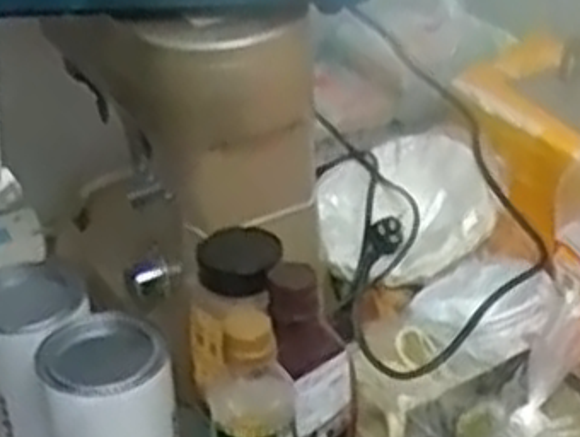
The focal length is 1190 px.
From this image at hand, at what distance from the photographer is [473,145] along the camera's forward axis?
1105mm

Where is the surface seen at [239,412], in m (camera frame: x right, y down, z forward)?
(-0.032, 0.123, 0.751)

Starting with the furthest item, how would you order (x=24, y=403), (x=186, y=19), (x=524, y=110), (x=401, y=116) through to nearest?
(x=401, y=116) → (x=524, y=110) → (x=24, y=403) → (x=186, y=19)

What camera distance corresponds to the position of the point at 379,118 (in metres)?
1.280

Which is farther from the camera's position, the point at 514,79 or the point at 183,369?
the point at 514,79

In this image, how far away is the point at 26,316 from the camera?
3.252ft

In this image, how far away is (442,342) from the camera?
95.1cm

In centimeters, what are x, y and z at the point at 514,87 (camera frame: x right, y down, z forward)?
(21.5, -12.5, 113.8)

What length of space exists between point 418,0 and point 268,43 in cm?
47.1

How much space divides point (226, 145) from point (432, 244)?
0.228 m

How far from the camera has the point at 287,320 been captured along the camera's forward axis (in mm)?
818

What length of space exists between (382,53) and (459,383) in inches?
19.27

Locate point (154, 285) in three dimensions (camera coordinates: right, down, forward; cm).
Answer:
(-11.8, 5.9, 103.4)

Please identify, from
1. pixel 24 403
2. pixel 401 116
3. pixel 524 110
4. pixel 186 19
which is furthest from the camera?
pixel 401 116

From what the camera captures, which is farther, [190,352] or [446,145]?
[446,145]

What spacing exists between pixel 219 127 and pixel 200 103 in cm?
2.8

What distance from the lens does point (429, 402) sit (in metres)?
0.881

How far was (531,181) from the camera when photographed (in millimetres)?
1077

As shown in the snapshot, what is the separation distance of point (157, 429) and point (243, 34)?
30.6 centimetres

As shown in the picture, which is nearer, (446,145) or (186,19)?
(186,19)

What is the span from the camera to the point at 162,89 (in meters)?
0.856

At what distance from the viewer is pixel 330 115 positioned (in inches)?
48.75

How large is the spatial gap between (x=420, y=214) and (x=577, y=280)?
0.185 m
